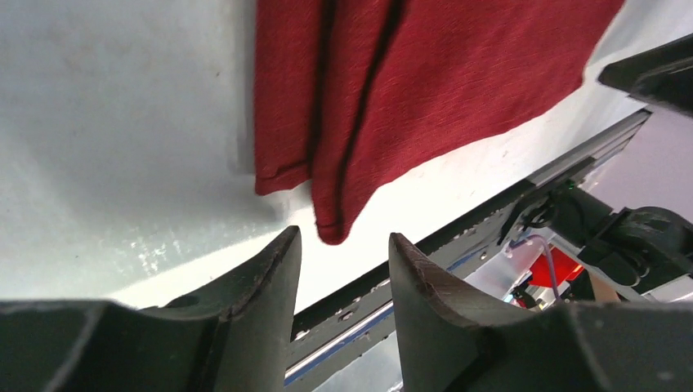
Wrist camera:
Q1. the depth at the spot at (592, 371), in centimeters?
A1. about 3.0 cm

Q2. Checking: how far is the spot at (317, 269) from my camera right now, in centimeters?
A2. about 19.6 cm

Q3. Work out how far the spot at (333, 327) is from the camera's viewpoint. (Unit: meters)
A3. about 0.262 m

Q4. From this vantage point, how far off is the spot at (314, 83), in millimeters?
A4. about 110 mm

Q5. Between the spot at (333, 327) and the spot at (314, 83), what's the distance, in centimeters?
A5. about 20.2 cm

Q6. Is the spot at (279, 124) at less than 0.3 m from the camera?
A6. yes

